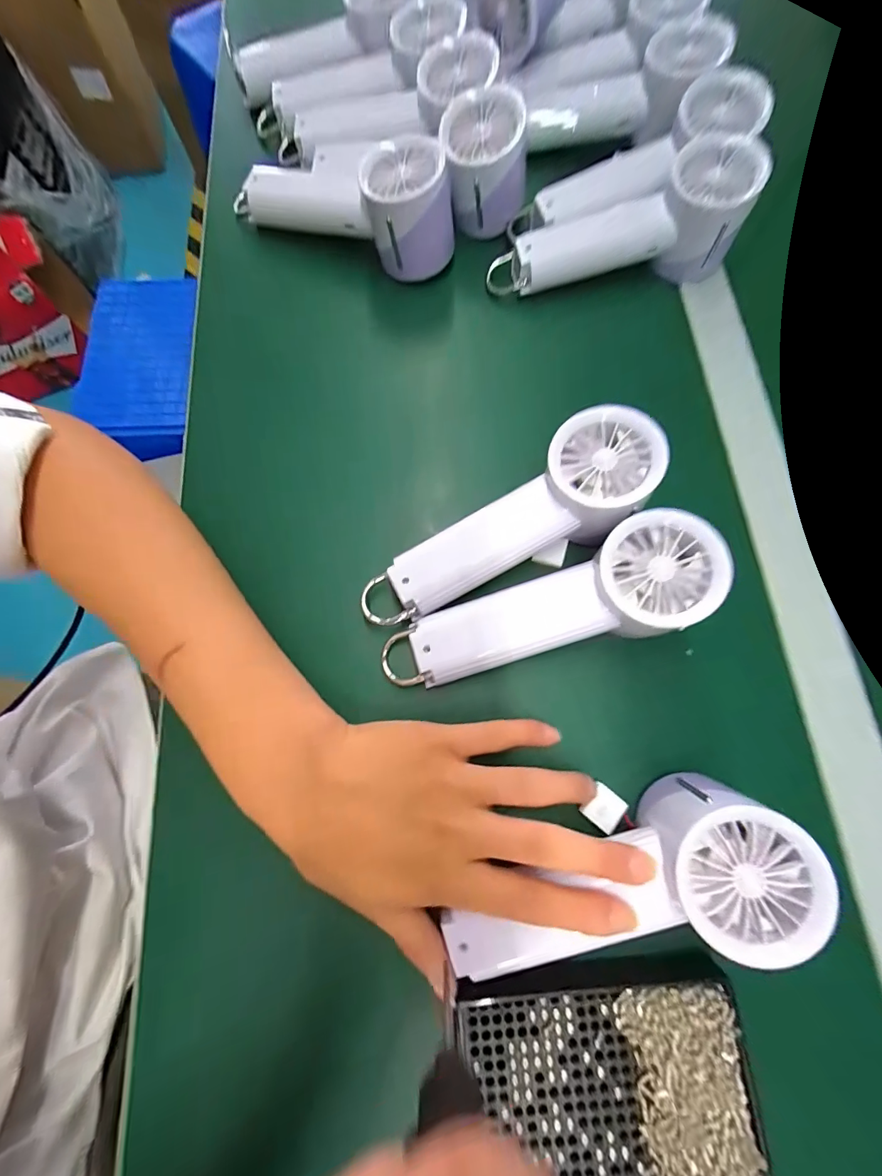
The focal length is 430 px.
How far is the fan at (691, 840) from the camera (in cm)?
21.2
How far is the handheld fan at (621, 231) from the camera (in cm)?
32.2
